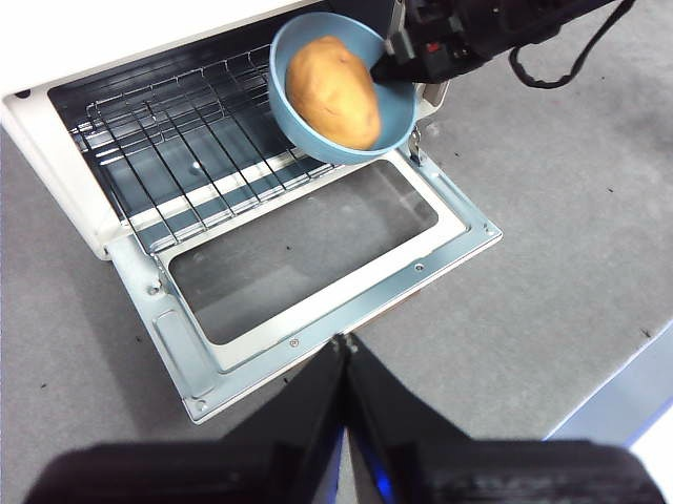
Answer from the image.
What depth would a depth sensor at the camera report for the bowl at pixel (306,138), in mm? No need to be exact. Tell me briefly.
Approximately 367 mm.
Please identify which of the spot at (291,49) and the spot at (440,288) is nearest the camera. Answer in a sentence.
The spot at (291,49) sits closer.
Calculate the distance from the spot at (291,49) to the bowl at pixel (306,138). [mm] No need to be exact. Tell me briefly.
Just about 73 mm.
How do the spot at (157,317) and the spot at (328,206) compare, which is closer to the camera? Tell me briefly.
Closer: the spot at (157,317)
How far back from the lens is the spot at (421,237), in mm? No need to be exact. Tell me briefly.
Looks like 416 mm.
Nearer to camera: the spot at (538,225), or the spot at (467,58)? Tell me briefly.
The spot at (467,58), I think.
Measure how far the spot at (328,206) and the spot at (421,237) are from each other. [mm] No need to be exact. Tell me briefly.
Straight line: 108 mm.
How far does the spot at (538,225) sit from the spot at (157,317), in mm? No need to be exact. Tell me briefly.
Roughly 366 mm.
